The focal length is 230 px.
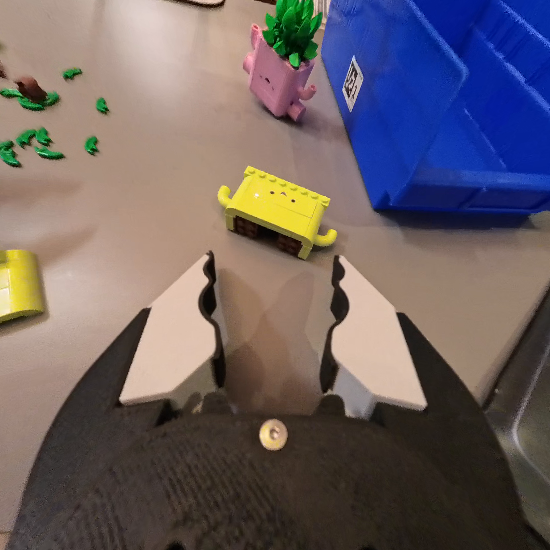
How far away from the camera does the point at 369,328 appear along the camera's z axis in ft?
0.266

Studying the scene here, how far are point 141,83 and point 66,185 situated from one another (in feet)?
0.457

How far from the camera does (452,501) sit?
4.1 centimetres

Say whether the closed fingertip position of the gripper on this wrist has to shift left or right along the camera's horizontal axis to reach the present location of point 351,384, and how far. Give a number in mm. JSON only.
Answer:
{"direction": "right", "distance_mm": 22}

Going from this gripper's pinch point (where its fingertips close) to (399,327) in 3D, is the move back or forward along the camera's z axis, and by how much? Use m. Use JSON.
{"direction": "back", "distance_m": 0.071}

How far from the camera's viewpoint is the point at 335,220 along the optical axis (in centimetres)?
19.6

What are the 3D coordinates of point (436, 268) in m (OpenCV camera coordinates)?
(0.134, -0.005, 0.191)

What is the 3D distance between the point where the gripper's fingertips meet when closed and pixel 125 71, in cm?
25.3

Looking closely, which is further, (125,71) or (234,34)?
(234,34)

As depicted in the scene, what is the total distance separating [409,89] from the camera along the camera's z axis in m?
0.149

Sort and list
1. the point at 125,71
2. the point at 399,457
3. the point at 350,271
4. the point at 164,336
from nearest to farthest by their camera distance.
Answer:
the point at 399,457 → the point at 164,336 → the point at 350,271 → the point at 125,71

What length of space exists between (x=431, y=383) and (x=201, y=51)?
0.378 metres

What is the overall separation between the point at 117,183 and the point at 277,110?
16.4 centimetres

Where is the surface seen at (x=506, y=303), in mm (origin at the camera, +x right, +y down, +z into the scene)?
(189, 23, 188)

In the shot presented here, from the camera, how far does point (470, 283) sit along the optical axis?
19.1cm

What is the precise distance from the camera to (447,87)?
0.120 meters

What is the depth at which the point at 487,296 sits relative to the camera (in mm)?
188

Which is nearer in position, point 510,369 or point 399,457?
point 399,457

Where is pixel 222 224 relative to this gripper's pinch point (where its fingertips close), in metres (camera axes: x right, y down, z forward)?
(-0.040, -0.024, 0.023)

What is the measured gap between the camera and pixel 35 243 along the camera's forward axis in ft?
0.482

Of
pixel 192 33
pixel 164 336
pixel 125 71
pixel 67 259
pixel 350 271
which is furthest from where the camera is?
pixel 192 33

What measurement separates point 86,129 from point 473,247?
13.80 inches

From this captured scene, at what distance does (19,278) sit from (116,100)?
0.601ft

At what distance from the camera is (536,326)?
175 mm

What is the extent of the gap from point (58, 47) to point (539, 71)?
486 mm

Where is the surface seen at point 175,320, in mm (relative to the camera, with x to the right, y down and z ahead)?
(-36, 17, 84)
